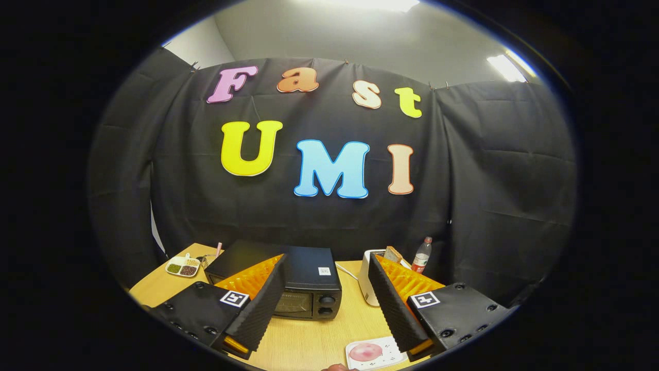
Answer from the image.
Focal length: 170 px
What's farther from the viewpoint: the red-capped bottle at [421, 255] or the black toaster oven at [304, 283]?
red-capped bottle
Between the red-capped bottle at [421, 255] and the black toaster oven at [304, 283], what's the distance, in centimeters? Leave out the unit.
50.0
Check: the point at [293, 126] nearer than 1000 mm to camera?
Yes.
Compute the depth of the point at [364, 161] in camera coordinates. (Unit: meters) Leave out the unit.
0.753
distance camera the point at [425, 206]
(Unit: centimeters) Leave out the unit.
80.5
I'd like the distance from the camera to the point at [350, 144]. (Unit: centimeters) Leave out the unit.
73.4
